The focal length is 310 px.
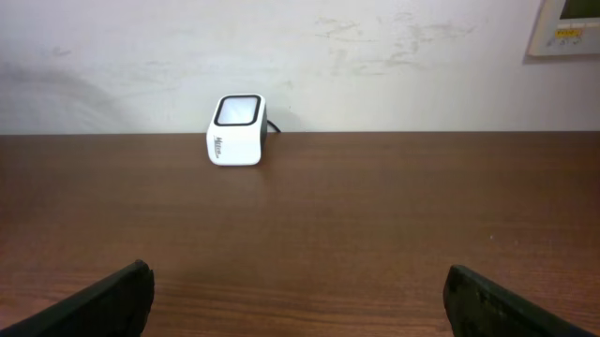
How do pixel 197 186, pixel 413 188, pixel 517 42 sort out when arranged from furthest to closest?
1. pixel 517 42
2. pixel 197 186
3. pixel 413 188

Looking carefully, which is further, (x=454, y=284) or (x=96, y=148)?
(x=96, y=148)

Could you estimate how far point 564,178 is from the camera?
43.1cm

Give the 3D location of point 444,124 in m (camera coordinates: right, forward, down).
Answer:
(0.292, 0.600, -0.084)

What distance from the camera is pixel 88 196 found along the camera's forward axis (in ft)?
1.506

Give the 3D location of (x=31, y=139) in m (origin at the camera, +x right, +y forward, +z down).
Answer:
(-0.597, 0.676, -0.062)

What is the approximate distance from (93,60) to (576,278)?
2.656 feet

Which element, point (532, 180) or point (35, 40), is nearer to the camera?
point (532, 180)

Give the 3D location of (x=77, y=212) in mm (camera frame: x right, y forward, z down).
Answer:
(-309, 424, 63)

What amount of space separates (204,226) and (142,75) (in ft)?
1.305

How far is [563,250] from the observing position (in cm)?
31.4

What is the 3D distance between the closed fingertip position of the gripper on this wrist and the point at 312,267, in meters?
0.230

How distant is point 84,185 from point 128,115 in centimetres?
22.5

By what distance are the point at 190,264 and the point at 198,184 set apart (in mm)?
166

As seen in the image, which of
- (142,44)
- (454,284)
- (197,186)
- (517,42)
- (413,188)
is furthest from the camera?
(142,44)

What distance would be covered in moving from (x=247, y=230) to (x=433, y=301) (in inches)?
8.38

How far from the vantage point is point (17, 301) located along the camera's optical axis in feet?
0.973

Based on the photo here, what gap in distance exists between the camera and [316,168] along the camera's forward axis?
49.3 cm

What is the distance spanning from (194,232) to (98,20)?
0.475 meters

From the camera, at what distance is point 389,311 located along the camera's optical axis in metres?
0.265

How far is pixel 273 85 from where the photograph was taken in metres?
0.595

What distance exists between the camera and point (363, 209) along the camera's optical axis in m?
0.395

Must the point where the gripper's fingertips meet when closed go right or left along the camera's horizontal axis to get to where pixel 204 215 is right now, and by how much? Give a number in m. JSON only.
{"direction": "left", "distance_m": 0.122}

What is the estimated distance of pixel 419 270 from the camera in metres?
0.303

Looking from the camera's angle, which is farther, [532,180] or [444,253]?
[532,180]

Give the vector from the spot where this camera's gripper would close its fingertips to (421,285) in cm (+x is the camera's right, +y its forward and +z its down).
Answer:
(11.8, 19.2, 7.8)

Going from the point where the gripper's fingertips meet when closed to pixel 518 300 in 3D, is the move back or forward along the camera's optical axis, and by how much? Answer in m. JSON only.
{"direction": "back", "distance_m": 0.026}
